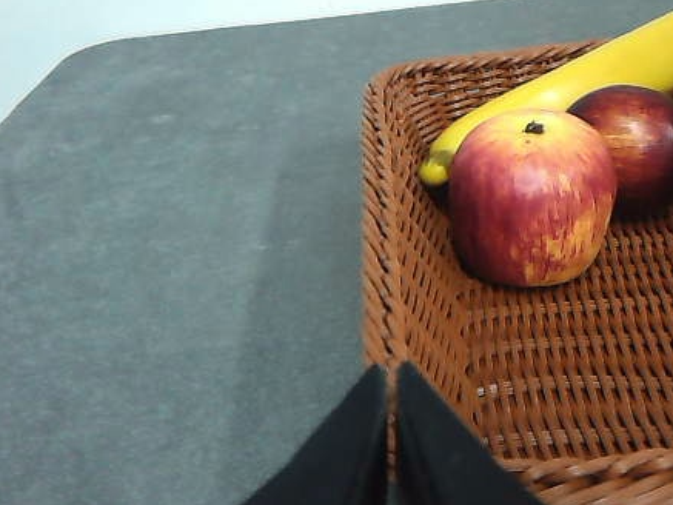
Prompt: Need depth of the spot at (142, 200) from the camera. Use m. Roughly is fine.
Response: 0.43 m.

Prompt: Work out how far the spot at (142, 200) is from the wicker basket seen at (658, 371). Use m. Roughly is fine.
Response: 0.30 m.

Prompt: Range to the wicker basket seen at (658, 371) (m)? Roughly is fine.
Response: 0.26 m.

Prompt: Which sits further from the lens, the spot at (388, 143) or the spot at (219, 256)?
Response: The spot at (219, 256).

